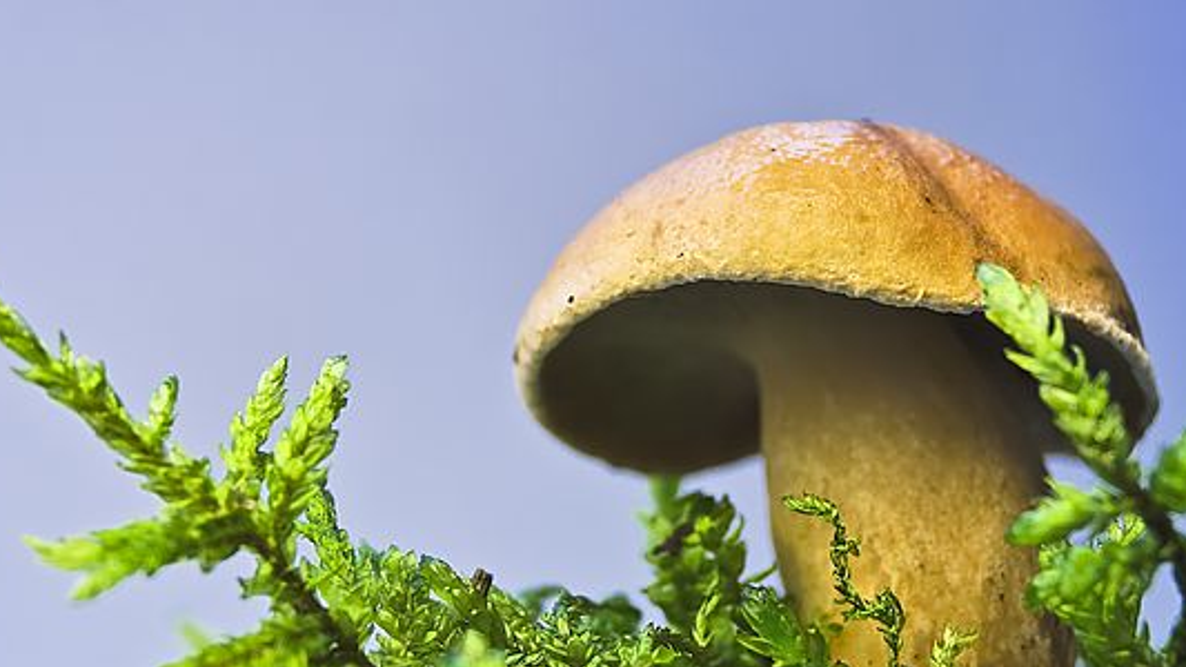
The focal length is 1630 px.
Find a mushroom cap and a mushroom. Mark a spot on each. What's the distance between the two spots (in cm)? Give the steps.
Mushroom cap: at (793, 241), depth ≈ 6.9 cm
Mushroom: at (839, 370), depth ≈ 8.1 cm
Gap in the image plane ≈ 0.6 cm
Depth gap = 8.1 - 6.9 = 1.2 cm
Total distance = √(gap in the image plane² + depth gap²) = √(0.6² + 1.2²) = 1.3 cm
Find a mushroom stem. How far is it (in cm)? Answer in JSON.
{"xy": [911, 496], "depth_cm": 7.9}
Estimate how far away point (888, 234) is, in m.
0.069
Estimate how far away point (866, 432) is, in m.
0.080
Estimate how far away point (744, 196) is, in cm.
7.1
